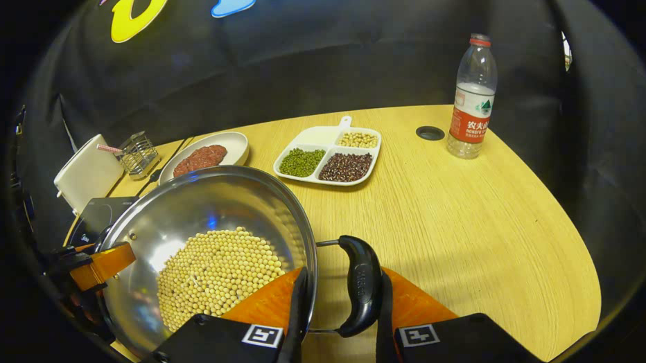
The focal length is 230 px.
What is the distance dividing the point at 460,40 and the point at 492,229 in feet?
1.687

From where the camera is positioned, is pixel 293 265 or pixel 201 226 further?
pixel 201 226

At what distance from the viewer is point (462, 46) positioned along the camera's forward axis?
1.237 feet

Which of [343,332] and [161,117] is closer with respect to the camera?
[343,332]

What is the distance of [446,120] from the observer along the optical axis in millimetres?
433

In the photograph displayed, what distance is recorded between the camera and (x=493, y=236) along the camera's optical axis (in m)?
0.200

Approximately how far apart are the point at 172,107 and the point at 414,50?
70.3 cm

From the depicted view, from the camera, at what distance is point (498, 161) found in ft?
0.979

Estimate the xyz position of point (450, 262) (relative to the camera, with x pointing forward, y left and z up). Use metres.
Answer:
(0.194, -0.134, -0.100)

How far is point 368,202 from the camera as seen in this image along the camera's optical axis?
0.291m

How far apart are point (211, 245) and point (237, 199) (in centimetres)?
7.1

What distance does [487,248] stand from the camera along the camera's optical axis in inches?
7.55

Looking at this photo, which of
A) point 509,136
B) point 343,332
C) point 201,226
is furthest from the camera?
point 509,136

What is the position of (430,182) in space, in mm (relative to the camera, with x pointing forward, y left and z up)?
(297, -156, -2)

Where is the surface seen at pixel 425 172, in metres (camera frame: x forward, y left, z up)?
(0.316, -0.157, 0.016)

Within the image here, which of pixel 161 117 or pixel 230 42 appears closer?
pixel 230 42

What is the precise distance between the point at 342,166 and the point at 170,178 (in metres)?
0.369

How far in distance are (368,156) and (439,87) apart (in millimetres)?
350

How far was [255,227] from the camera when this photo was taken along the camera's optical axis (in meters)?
0.231

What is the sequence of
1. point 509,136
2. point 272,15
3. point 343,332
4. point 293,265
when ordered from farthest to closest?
1. point 509,136
2. point 272,15
3. point 293,265
4. point 343,332

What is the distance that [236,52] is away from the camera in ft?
1.436

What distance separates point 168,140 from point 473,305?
34.90 inches

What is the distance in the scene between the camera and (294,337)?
0.066m
